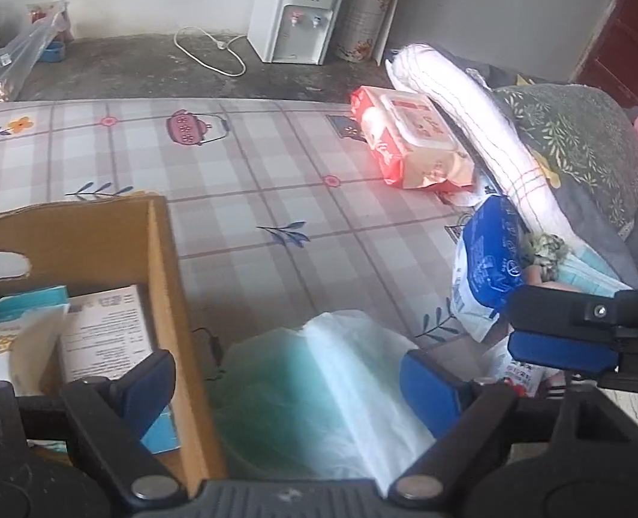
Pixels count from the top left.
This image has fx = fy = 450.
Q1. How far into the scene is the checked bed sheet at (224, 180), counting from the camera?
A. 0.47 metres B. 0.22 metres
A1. A.

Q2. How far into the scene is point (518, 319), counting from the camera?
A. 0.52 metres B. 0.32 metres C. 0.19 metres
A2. C.

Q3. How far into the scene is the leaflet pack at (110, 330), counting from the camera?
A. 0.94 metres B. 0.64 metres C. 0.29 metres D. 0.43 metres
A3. C.

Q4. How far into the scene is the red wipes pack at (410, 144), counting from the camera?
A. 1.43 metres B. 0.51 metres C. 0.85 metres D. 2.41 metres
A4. B.

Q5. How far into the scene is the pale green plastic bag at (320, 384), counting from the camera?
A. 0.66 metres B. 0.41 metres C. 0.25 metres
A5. C.

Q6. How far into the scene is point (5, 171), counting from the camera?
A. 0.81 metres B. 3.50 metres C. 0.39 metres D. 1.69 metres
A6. C.

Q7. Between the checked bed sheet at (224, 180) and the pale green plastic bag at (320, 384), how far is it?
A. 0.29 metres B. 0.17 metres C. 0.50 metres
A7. A.

